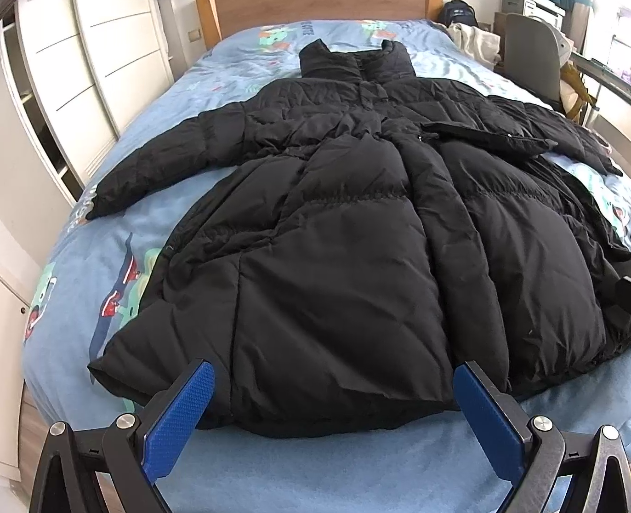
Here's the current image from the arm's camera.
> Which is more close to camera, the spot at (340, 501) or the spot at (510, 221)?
The spot at (340, 501) is nearer.
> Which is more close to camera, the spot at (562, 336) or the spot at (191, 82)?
The spot at (562, 336) is nearer.
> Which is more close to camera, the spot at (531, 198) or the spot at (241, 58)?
The spot at (531, 198) is nearer.
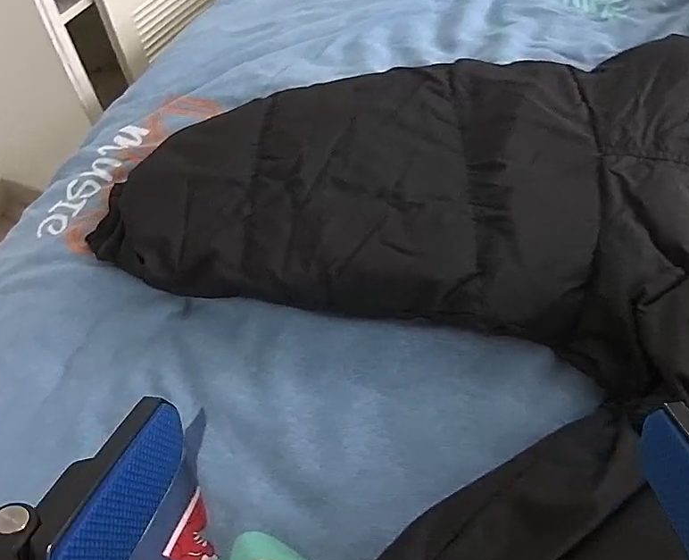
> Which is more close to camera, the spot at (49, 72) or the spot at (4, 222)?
The spot at (49, 72) is nearer.
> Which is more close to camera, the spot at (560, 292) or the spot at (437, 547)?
The spot at (437, 547) is nearer.
